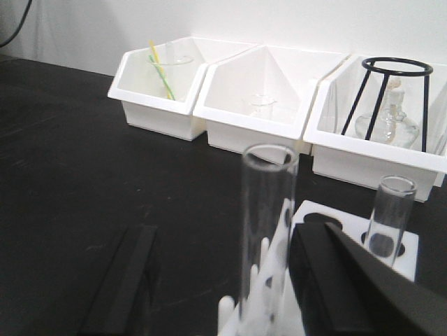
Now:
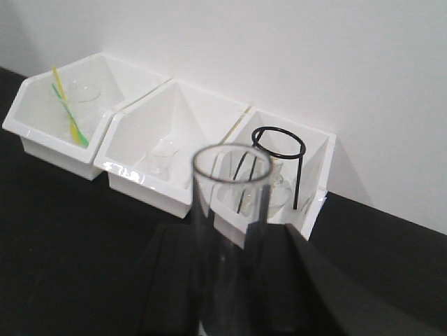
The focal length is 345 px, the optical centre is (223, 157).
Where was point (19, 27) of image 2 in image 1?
[117, 30]
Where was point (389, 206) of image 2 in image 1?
out of view
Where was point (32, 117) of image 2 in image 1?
[133, 88]
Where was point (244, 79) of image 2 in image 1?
[341, 25]
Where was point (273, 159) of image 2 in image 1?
[392, 84]
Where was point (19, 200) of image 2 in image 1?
[125, 156]
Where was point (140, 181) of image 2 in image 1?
[241, 123]
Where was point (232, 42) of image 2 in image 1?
out of view
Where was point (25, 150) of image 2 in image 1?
[128, 122]
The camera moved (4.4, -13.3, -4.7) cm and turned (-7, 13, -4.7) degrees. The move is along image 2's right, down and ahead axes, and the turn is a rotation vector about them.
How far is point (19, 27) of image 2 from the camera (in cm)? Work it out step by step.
In image 1: (117, 30)
Lens distortion: small
Without the rotation = (117, 30) rotated by (7, -13, 4.7) degrees = (28, -51)
Disparity in y = -51 − 27 = -78 px
Pixels from centre = -51 − 157 = -208 px
Depth = (focal length × move down − pixels from centre × move ahead) / disparity = (345 × (-13.3) − (-208) × (-4.7)) / (-78) = (-4588.5 − 977.6) / (-78) = -5566.1 / (-78) = 71.4 cm
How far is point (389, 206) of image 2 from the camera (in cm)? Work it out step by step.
In image 1: out of view, so can't triangulate
Depth ≈ 63.1 cm
